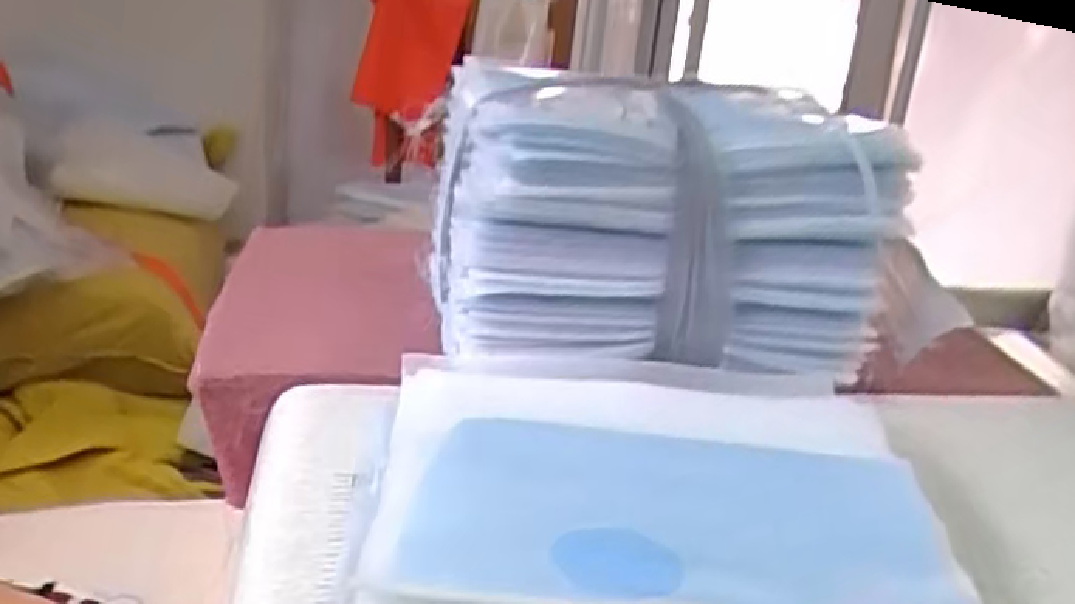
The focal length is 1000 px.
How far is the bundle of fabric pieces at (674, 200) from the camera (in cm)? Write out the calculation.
Edge pixels: (437, 184), (905, 227)
True span ≈ 27.1 cm
Span in the image = √((905 − 437)² + (227 − 184)²) = 470 px
Depth = focal length × true span ÷ span in the image = 1000 × 27.1 ÷ 470 = 57.7 cm
